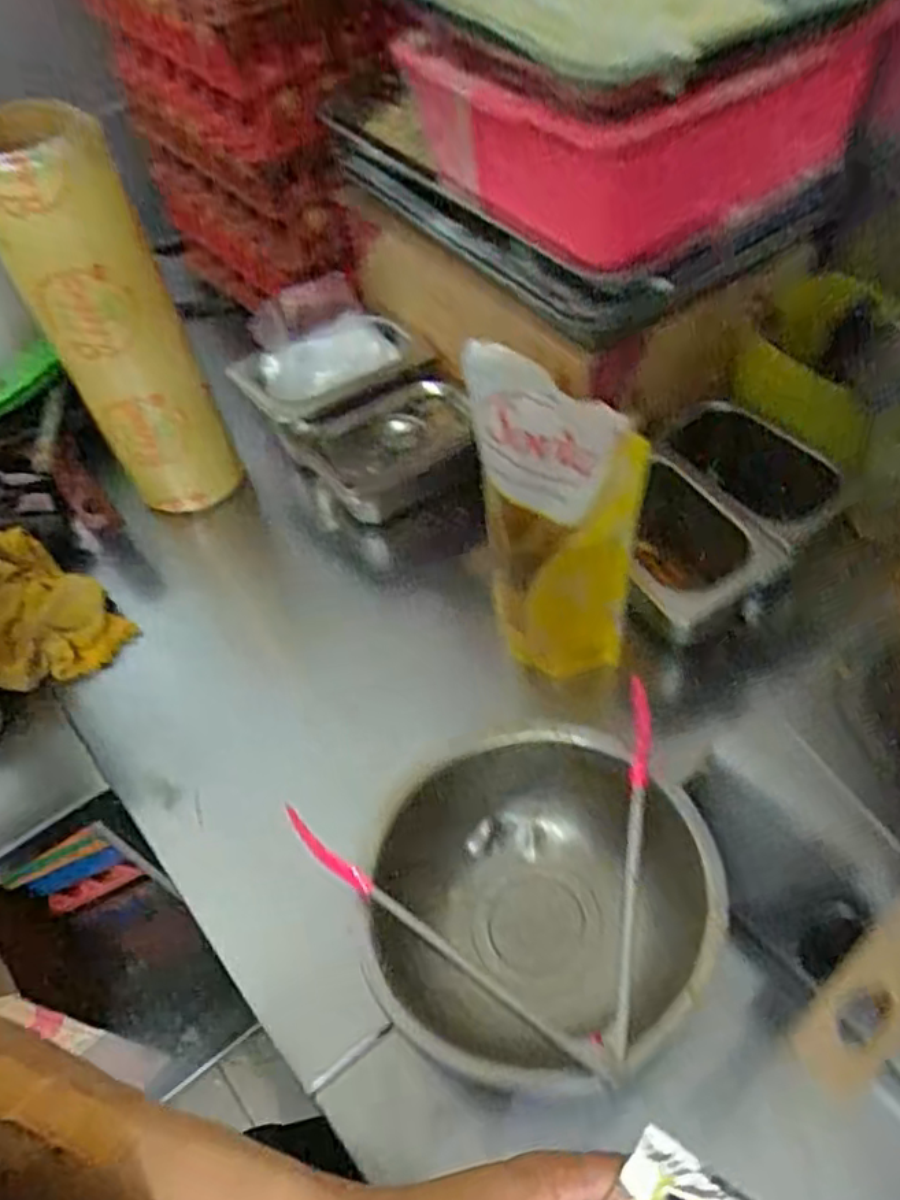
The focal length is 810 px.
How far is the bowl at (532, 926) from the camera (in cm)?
54.1
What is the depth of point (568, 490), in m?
0.558
